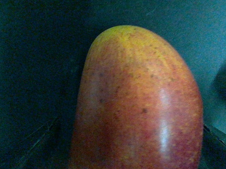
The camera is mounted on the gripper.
The mango at column 137, row 108 appears at a camera distance of 5.9 cm.
From the mango at column 137, row 108 to the point at column 165, row 86 it is 1.4 cm.
From the lens, the point at column 104, row 124 is about 6.2 cm away.
